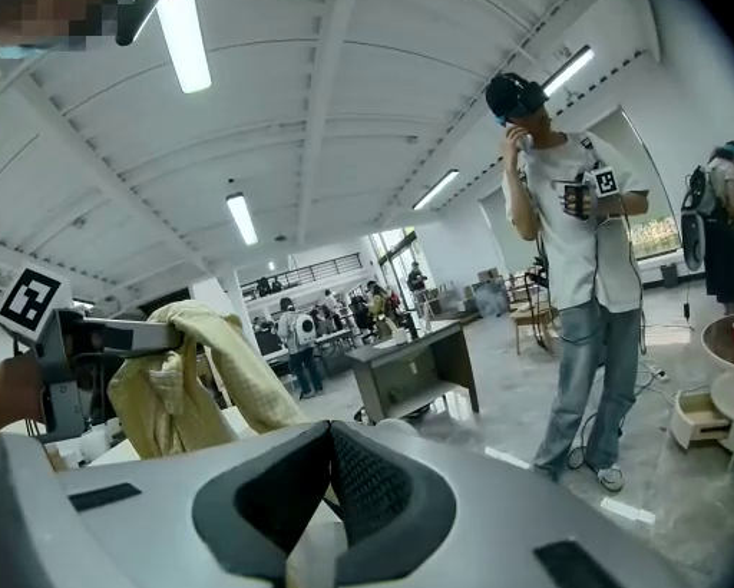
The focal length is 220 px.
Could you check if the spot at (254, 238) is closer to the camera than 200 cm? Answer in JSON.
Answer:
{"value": false}
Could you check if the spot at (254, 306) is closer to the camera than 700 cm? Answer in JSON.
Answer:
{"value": true}
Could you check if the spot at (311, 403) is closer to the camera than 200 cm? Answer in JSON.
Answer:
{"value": false}
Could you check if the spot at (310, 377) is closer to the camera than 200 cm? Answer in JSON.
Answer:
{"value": false}
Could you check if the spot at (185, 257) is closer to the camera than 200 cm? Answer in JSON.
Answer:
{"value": false}
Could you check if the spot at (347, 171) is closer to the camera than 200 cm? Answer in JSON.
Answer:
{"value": false}
